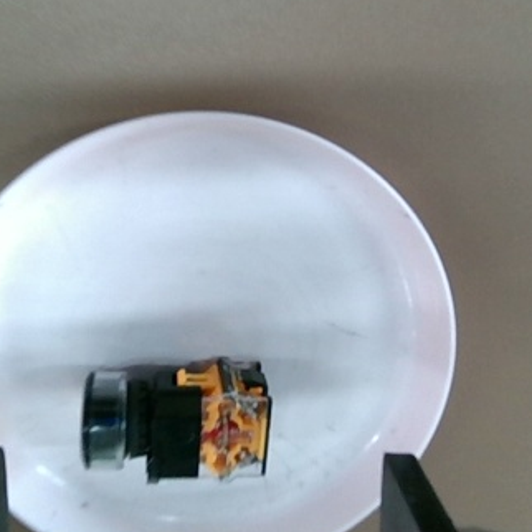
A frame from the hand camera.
alignment move for the plate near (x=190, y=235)? Roughly is fine.
Answer: 1 cm left and 5 cm up
Robot, how far forward along the tool axis is the plate from your fingertips? Roughly is fine.
Answer: 8 cm
Sideways, where's the switch compared to the fingertips? Roughly is fine.
Answer: 1 cm left
Tell me the along-axis distance from the gripper's tips to the switch. Roughly is fine.
Answer: 6 cm
